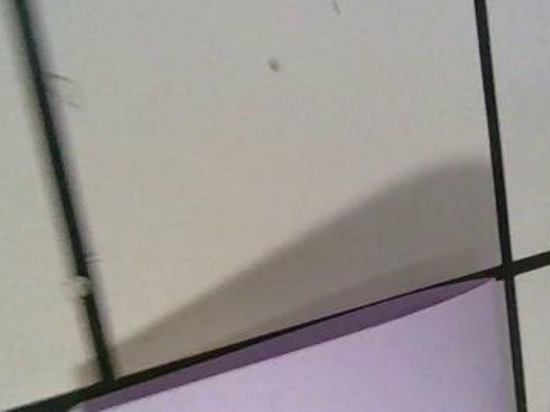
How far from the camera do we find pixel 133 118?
0.392 feet

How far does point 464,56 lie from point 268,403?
0.305 ft

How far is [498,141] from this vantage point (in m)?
0.150

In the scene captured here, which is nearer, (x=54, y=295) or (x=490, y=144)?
(x=54, y=295)

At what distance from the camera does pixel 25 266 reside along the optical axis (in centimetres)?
11.4

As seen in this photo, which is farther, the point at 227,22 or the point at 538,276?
the point at 538,276

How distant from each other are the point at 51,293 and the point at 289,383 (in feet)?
0.169

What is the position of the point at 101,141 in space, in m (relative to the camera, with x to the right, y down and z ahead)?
(-0.031, -0.012, 0.118)

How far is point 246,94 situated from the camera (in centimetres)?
12.7

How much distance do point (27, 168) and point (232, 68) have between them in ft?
0.139

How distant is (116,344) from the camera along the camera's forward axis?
11.9 centimetres

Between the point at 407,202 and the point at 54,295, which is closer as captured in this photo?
the point at 54,295

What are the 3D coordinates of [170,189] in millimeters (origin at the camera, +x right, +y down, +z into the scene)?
(-20, -3, 122)

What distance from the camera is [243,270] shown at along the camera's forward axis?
12.8cm

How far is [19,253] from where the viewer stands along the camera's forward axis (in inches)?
4.47

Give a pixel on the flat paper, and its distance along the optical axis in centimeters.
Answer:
[331, 386], 13.6 centimeters

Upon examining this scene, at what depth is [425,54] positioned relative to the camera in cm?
14.1

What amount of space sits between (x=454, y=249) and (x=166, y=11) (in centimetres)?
8.4
